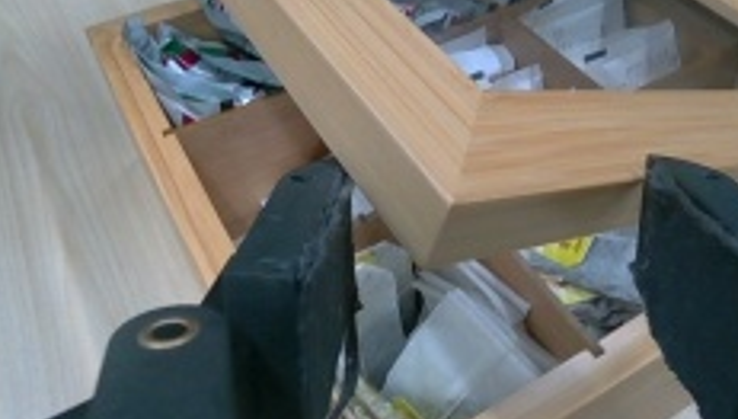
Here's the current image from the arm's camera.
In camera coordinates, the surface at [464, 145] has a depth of 9.6 cm.
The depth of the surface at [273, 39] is 12.2 cm.
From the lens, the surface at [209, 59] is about 27.2 cm away.
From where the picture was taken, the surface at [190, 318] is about 6.9 cm away.
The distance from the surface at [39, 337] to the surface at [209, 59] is 12.5 cm.
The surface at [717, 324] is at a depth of 7.5 cm.
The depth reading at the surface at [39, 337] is 28.2 cm.
